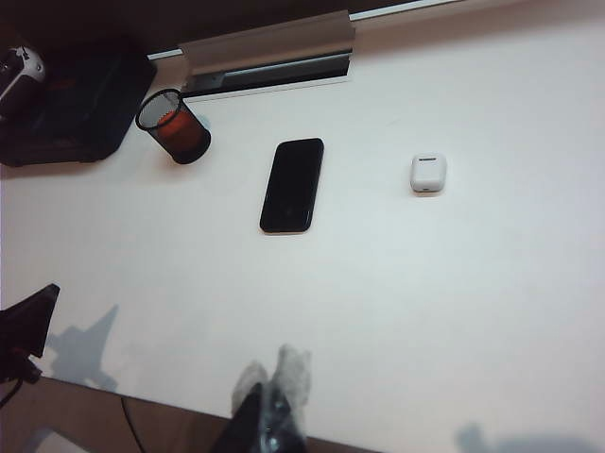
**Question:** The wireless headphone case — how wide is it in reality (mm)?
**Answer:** 46

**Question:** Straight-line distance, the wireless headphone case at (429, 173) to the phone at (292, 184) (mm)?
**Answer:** 203

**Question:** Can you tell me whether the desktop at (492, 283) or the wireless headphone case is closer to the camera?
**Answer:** desktop

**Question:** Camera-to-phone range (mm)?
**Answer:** 653

